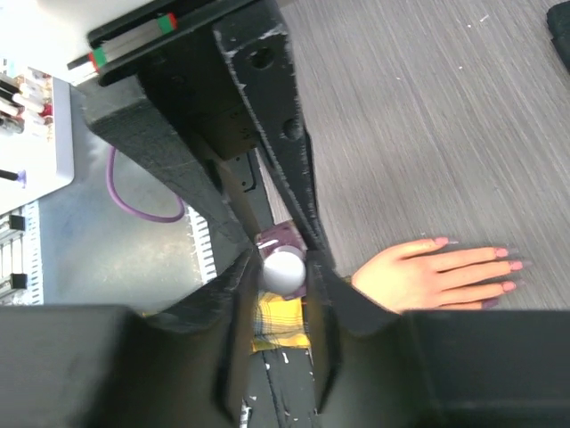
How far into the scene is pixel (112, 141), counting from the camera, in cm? 11.4cm
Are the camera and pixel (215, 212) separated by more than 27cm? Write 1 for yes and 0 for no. 0
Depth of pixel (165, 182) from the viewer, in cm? 13.5cm
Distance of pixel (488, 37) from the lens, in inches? 16.3in
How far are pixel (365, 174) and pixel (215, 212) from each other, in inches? 12.7in
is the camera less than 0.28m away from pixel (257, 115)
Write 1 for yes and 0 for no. 1
